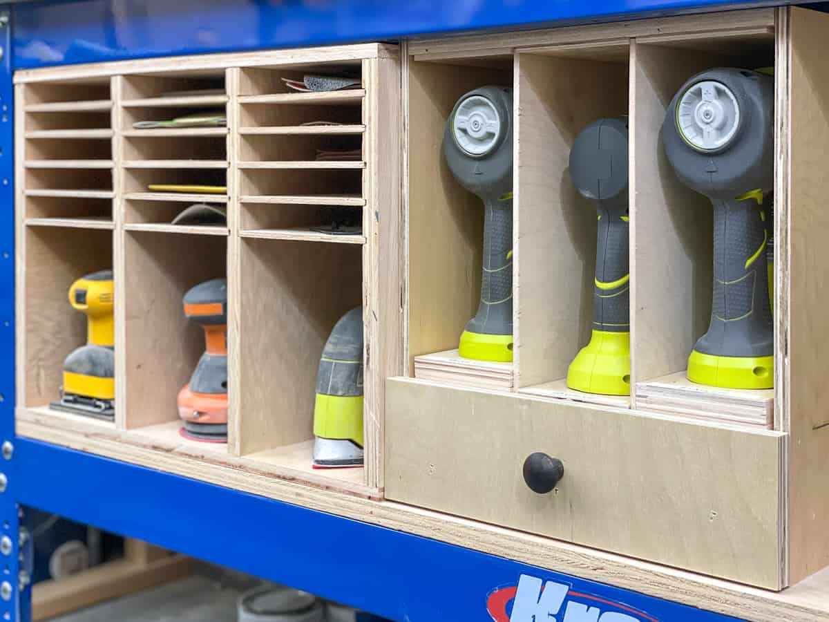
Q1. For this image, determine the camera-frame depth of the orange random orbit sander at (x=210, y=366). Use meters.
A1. 1.622 meters.

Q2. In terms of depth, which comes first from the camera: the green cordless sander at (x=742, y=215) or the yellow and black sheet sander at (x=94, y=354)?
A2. The green cordless sander.

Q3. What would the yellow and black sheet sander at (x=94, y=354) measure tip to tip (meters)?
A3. 0.147 meters.

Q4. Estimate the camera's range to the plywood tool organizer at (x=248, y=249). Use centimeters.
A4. 151.5 centimeters.

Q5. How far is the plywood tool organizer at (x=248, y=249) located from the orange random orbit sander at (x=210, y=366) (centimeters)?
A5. 16.2 centimeters.

